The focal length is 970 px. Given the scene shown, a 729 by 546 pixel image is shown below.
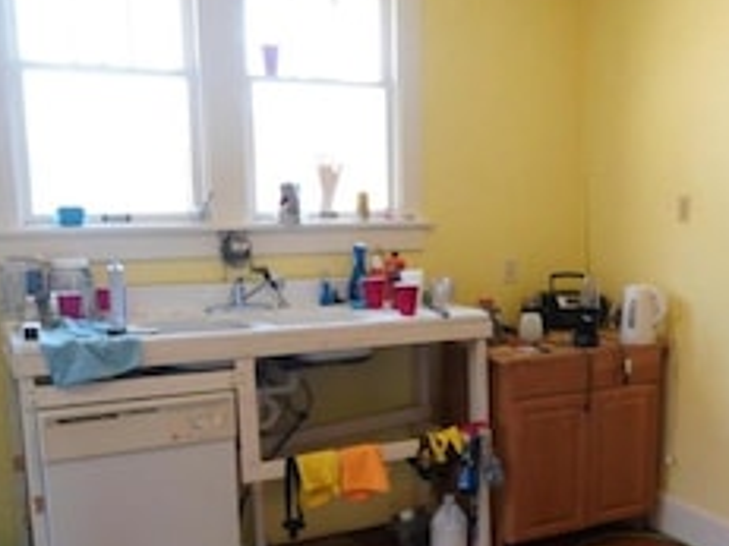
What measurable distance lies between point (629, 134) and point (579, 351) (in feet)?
3.37

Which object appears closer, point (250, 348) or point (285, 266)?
point (250, 348)

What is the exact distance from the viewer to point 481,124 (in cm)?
424

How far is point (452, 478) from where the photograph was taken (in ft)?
12.3

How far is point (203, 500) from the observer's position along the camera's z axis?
10.8ft

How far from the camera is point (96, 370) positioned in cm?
308

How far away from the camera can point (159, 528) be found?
325cm

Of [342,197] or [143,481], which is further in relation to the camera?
[342,197]

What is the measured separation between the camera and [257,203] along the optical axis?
3.95 m

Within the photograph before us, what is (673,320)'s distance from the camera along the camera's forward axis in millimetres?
3880

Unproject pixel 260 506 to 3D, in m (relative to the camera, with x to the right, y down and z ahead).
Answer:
(-0.39, 0.93, 3.89)

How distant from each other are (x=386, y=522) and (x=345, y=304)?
3.23ft

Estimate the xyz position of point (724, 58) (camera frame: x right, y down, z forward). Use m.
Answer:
(1.37, -0.82, 3.58)

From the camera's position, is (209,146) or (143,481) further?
(209,146)

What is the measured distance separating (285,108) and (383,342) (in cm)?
107

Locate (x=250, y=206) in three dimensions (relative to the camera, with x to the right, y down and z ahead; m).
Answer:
(-0.40, -0.24, 3.92)

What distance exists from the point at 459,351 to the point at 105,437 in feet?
4.60

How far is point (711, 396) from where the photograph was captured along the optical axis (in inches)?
145

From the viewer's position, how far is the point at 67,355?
305 centimetres

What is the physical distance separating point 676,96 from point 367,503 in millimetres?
2125

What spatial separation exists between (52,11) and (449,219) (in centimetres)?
163
